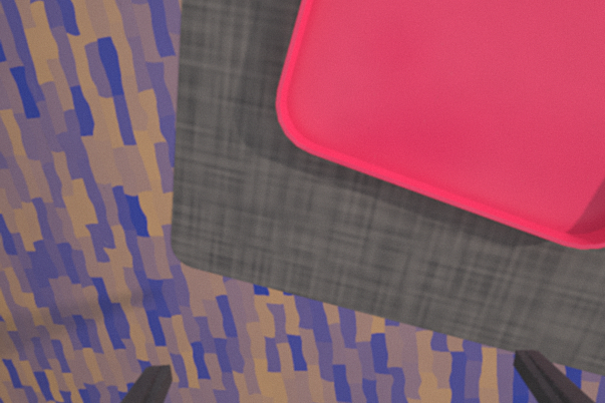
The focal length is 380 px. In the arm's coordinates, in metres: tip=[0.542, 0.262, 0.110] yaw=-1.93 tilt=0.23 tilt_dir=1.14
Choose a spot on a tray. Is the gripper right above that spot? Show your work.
Tray: at (479, 71)
Where the gripper would land: (368, 218)
Offset right in the image ~ 0.046 m
Offset up in the image ~ 0.075 m
Image right, in the arm's axes = (cos(yaw), sin(yaw)) = (cos(-1.93), sin(-1.93)) = (-0.352, -0.936)
Image up, in the arm's axes = (-sin(yaw), cos(yaw)) = (0.936, -0.352)
Move = offset right * image right + offset up * image up = 0.046 * (-0.352, -0.936) + 0.075 * (0.936, -0.352) = (0.054, -0.069) m
Target = tip + move = (0.542, 0.262) + (0.054, -0.069) = (0.596, 0.193) m
Length of the move = sqrt(0.054**2 + (-0.069)**2) = 0.088 m
Lined up (within 0.02 m)? 0.088 >= 0.02, so no
